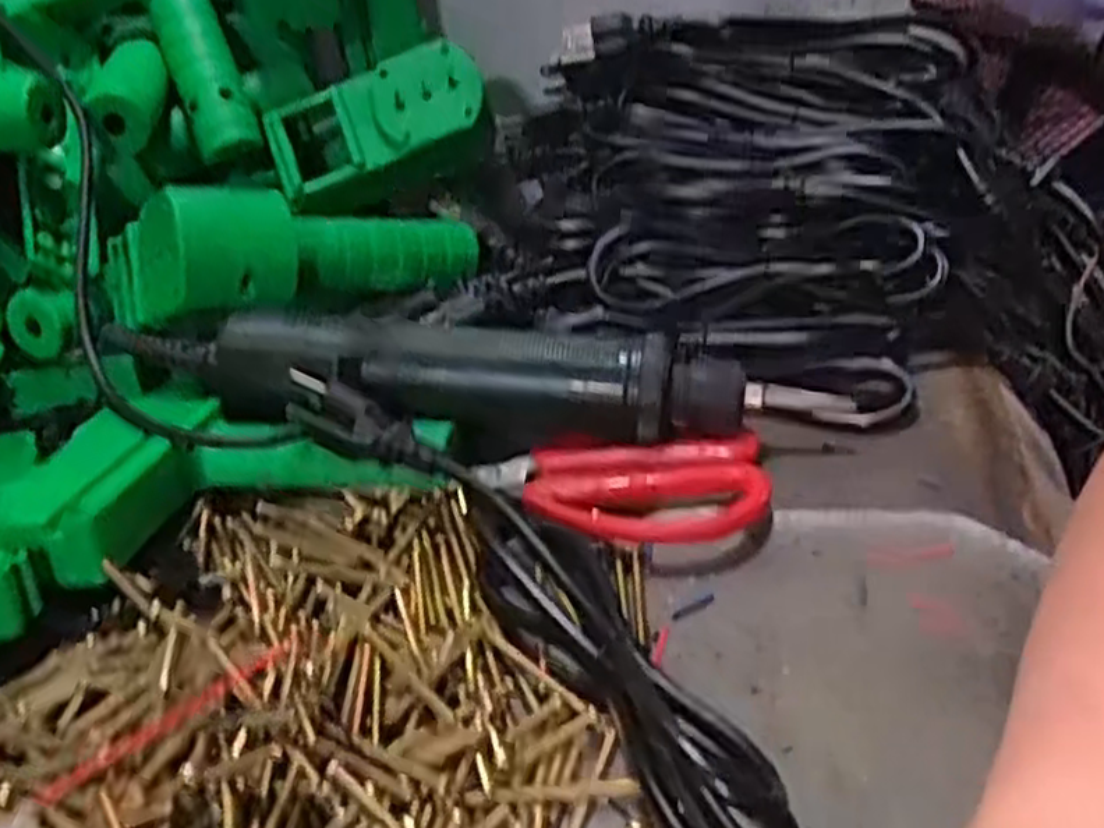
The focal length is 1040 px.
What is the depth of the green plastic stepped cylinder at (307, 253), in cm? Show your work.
Edges: (135, 281), (475, 232)
Actual size ≈ 15.5 cm
Size in the image = √((475 − 135)² + (281 − 232)²) = 344 px
Distance from the camera = focal length × actual size ÷ size in the image = 1040 × 15.5 ÷ 344 = 46.9 cm
